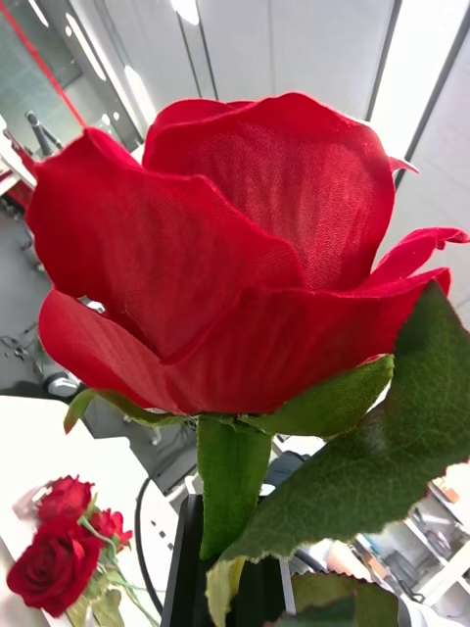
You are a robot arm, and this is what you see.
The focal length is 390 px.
Next, the distance between the surface at (150, 21) and the surface at (58, 390).
Answer:
~13.6 feet
how far is the surface at (399, 580) from the surface at (259, 61) in real life
Answer:
~18.6 feet
How far is the surface at (423, 117) from me, looking through this camera?
Answer:
~7.2 feet
How far is the surface at (150, 21) from me, looking through this camera?
Answer:
~13.5 feet
Calculate the distance from the surface at (399, 91) to the surface at (260, 87).
Answer:
~5.0 feet
Determine whether the surface at (259, 61) is positioned at a distance of less than 23 feet from the camera. Yes or no?
Answer:
yes
